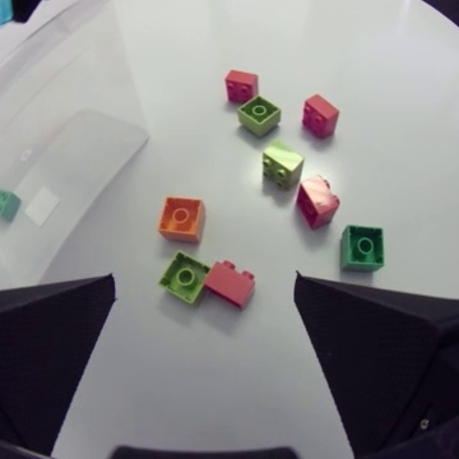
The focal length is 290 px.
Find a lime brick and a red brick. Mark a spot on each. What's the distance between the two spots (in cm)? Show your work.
Lime brick: pixel (185, 277), depth ≈ 22.1 cm
Red brick: pixel (228, 282), depth ≈ 19.4 cm
Difference in the image plane ≈ 3.2 cm
Depth difference = 22.1 − 19.4 = 2.7 cm
Total distance = √(difference in the image plane² + depth difference²) = √(3.2² + 2.7²) = 4.2 cm
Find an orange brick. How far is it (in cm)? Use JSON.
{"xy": [181, 218], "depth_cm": 24.2}
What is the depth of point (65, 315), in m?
0.07
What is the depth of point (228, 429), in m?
0.17
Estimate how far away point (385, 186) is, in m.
0.24
